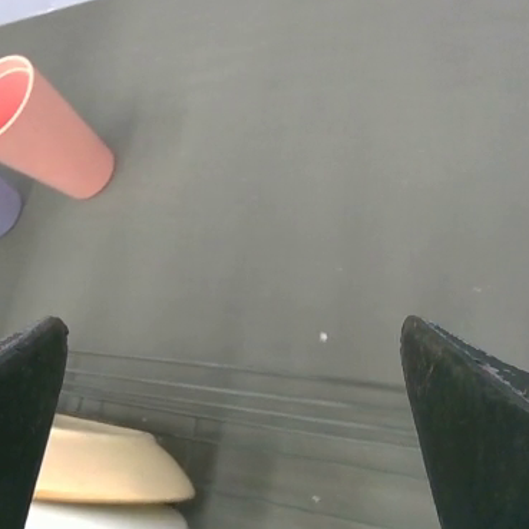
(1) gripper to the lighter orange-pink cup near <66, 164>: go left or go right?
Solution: left
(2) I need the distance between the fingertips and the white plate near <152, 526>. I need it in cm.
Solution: 18.0
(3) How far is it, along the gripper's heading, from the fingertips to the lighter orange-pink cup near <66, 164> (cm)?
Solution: 30.8
